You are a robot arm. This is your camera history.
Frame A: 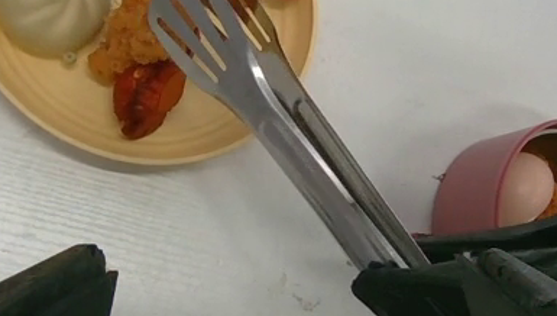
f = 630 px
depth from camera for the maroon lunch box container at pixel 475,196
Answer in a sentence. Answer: Judging by eye, the maroon lunch box container at pixel 475,196 is 0.391 meters from the camera.
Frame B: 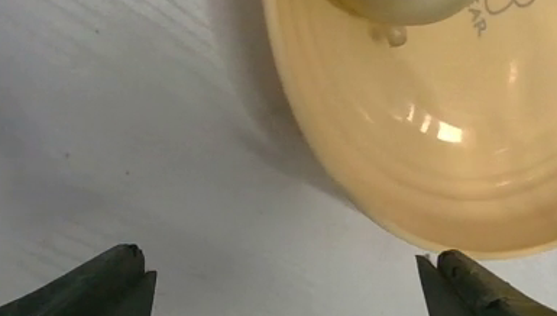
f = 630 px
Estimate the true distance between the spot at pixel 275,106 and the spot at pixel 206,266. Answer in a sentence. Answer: The spot at pixel 206,266 lies at a distance from the spot at pixel 275,106 of about 0.054 meters.
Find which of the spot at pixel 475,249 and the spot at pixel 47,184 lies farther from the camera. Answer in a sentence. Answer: As for the spot at pixel 475,249 and the spot at pixel 47,184, the farther away is the spot at pixel 475,249.
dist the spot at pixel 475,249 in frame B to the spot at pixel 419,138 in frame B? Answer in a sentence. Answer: Between the spot at pixel 475,249 in frame B and the spot at pixel 419,138 in frame B, the distance is 0.042 meters.
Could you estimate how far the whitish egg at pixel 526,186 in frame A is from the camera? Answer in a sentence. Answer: The distance from the camera to the whitish egg at pixel 526,186 in frame A is 0.413 meters.
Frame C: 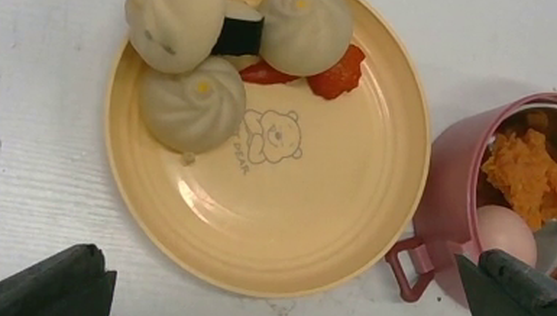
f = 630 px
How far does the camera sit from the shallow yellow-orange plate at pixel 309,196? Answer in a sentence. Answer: The shallow yellow-orange plate at pixel 309,196 appears at a camera distance of 0.392 meters.
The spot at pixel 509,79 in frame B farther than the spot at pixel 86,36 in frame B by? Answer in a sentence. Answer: Subtracting the depth of the spot at pixel 86,36 in frame B from that of the spot at pixel 509,79 in frame B gives 0.051 meters.
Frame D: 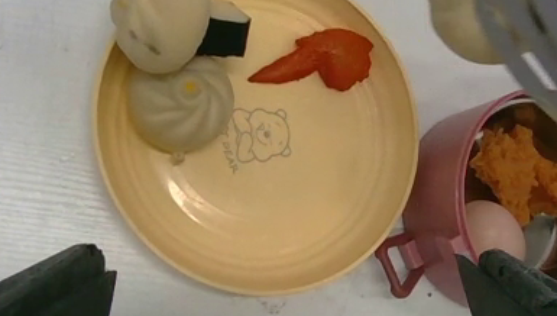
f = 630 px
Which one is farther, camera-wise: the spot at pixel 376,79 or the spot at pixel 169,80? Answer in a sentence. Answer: In this photo, of the spot at pixel 376,79 and the spot at pixel 169,80, the more distant one is the spot at pixel 376,79.
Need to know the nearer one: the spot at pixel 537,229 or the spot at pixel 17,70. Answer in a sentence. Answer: Depth-wise, of the spot at pixel 537,229 and the spot at pixel 17,70, the nearer is the spot at pixel 17,70.
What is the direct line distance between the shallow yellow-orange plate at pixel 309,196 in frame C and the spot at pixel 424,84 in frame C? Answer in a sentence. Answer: A straight line from the shallow yellow-orange plate at pixel 309,196 in frame C to the spot at pixel 424,84 in frame C would be 0.120 meters long.
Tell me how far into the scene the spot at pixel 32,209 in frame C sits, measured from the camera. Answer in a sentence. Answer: The range from the camera to the spot at pixel 32,209 in frame C is 0.346 meters.
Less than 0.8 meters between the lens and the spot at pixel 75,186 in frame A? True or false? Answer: true
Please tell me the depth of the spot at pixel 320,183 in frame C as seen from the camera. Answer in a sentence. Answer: The spot at pixel 320,183 in frame C is at a depth of 0.395 meters.
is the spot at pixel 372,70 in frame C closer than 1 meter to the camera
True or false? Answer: true
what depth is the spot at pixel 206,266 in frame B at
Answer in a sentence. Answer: Measured from the camera, the spot at pixel 206,266 in frame B is 0.195 meters away.
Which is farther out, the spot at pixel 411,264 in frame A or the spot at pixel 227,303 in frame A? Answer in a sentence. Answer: Comparing how far the spot at pixel 411,264 in frame A and the spot at pixel 227,303 in frame A are from the camera, the farther is the spot at pixel 227,303 in frame A.
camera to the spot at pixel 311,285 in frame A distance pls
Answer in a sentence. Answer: The camera sees the spot at pixel 311,285 in frame A at a depth of 0.390 meters.
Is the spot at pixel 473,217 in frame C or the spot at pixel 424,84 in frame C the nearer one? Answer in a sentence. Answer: The spot at pixel 473,217 in frame C and the spot at pixel 424,84 in frame C differ in depth, and the closer of them is the spot at pixel 473,217 in frame C.
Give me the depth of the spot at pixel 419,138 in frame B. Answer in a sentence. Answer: Relative to the camera, the spot at pixel 419,138 in frame B sits at a depth of 0.206 meters.
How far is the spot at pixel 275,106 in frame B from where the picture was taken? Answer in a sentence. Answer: The camera's distance to the spot at pixel 275,106 in frame B comes out to 0.189 meters.
